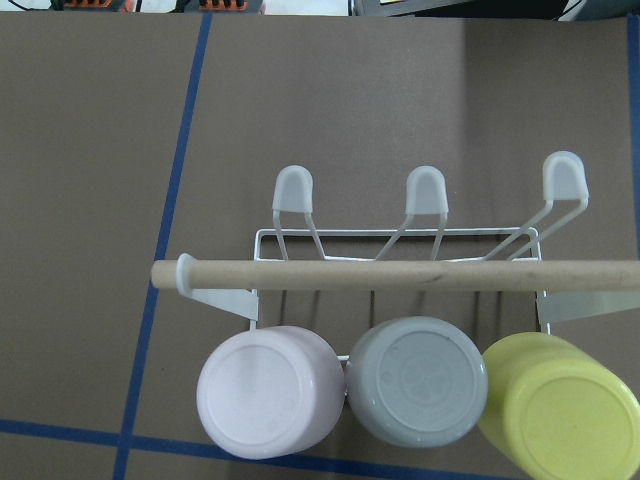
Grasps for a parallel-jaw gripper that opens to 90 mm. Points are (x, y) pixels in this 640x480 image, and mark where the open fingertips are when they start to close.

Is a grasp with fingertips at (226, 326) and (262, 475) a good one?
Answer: Yes

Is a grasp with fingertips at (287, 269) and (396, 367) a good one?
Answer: No

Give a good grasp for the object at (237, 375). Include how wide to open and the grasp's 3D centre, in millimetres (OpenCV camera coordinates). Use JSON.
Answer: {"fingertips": [[220, 340], [327, 448]], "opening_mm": 78, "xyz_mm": [-26, 80, 240]}

